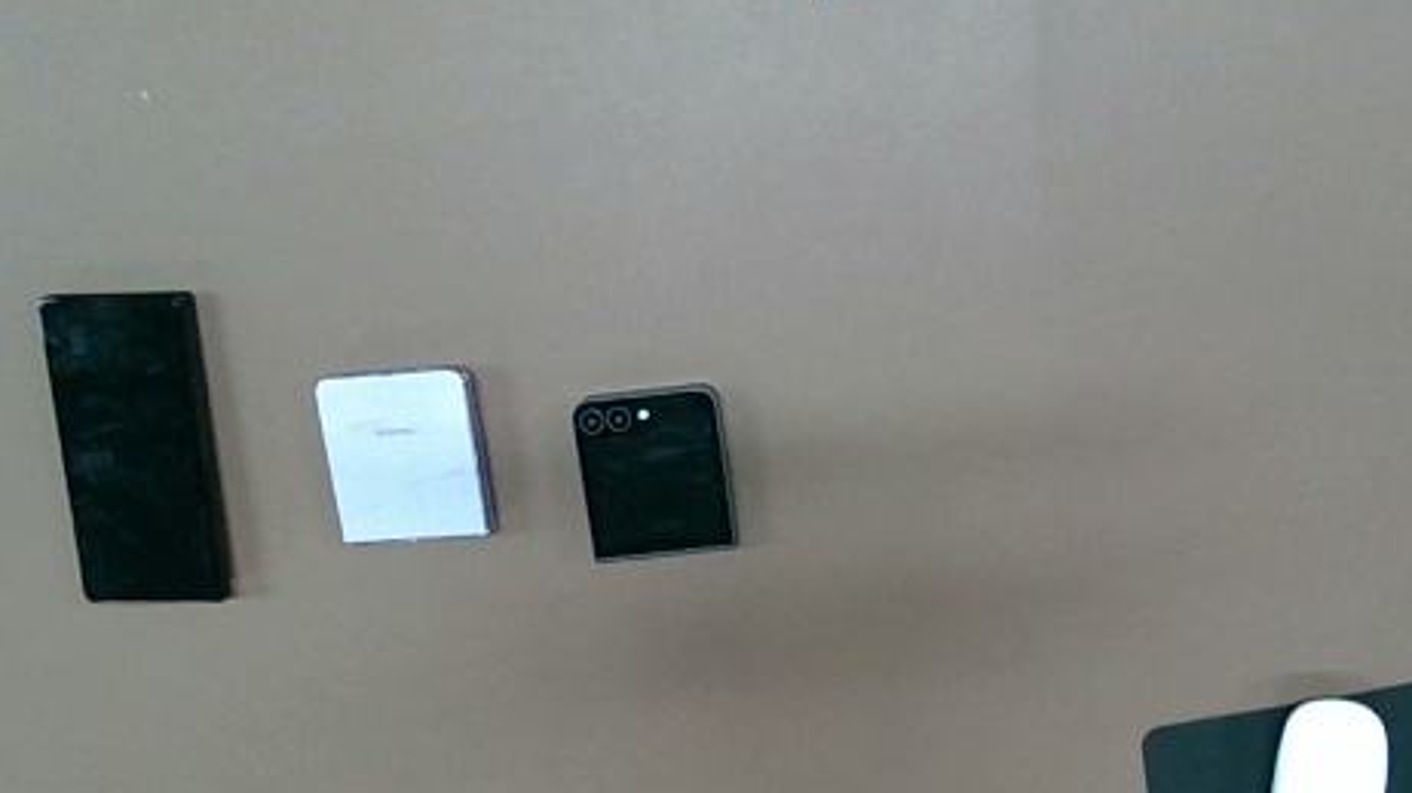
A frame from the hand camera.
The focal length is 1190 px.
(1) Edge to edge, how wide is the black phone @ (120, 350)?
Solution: 7.7cm
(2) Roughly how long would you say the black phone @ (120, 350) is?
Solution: 15.4cm
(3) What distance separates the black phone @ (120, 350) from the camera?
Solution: 57.1cm
